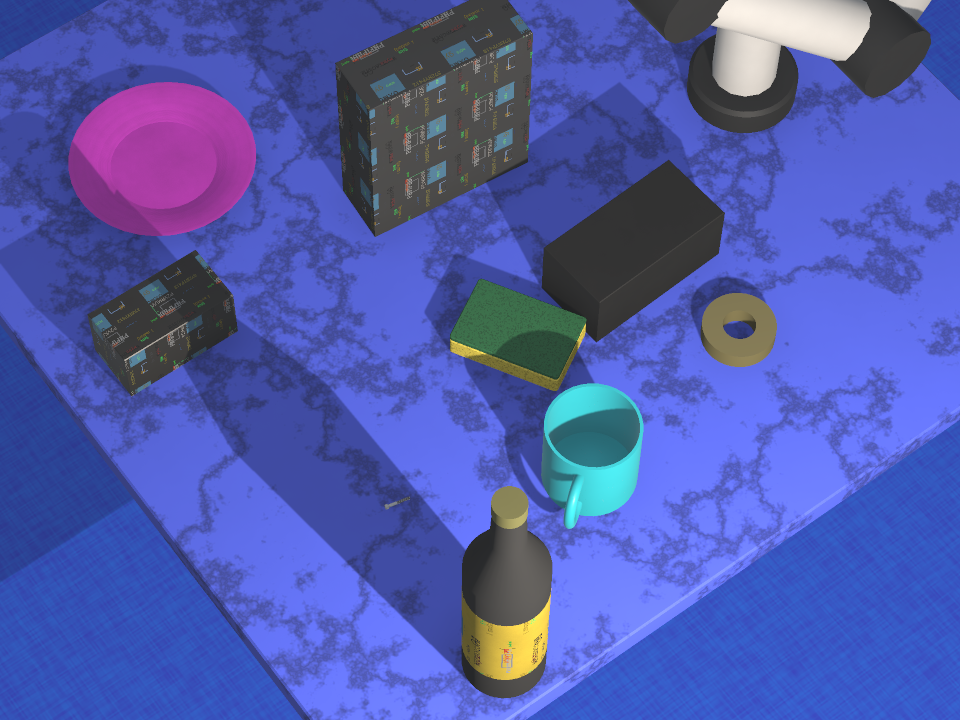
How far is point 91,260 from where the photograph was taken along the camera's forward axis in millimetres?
2649

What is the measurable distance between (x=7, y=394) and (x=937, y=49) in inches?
53.42

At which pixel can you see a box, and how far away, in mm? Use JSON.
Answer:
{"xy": [163, 322], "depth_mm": 2535}

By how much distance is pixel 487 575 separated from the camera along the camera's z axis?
224.2 centimetres

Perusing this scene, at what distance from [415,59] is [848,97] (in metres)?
0.50

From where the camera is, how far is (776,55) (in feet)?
8.79

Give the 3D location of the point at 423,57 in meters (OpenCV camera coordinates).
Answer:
(-0.052, -0.280, 2.515)

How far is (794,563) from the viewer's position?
3354 millimetres

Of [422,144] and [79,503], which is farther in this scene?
[79,503]

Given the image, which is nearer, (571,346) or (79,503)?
(571,346)

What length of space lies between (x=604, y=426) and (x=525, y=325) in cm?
12.8

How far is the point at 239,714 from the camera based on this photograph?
324.5 centimetres

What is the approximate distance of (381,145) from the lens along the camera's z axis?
254.1cm

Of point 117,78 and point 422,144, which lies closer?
point 422,144

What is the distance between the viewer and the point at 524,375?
2574 mm

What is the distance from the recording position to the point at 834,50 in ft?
8.52

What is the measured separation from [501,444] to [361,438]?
0.13m

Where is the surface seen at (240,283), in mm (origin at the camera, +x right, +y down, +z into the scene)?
(-232, -74, 2636)
